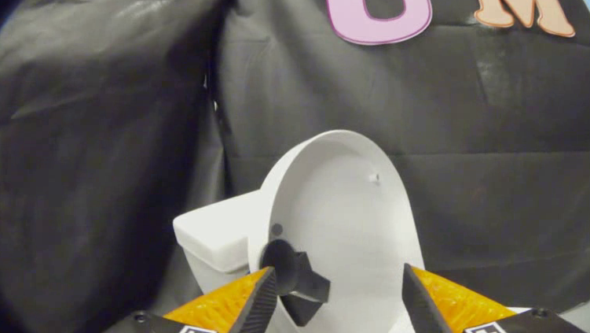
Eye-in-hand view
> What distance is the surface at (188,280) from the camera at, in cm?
49.7 cm
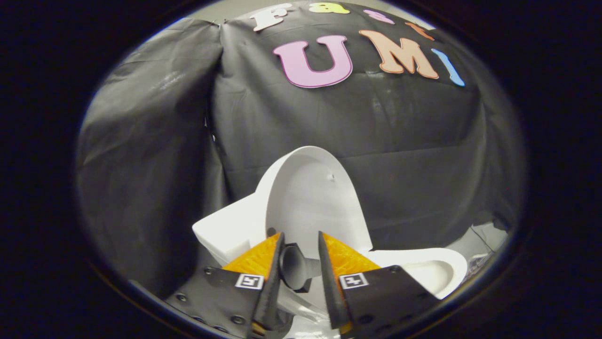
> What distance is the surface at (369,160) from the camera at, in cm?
53.9 cm
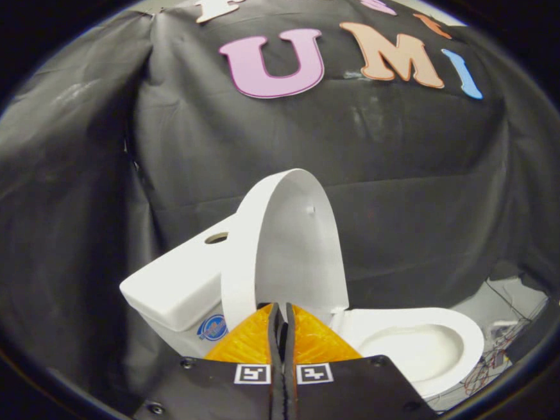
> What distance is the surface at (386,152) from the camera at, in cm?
54.6 cm
